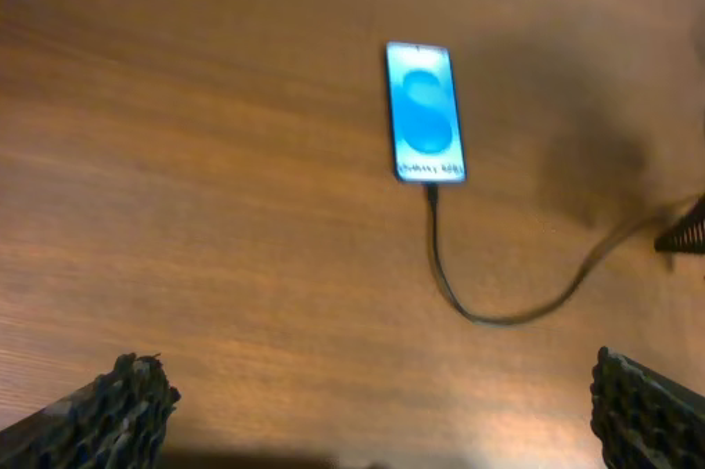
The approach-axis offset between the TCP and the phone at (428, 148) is 37.4 centimeters.
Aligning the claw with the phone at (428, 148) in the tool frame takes 4.3 centimeters to the right and 6.3 centimeters down.
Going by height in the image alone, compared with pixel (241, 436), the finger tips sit higher.
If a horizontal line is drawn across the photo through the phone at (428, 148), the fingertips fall below it.
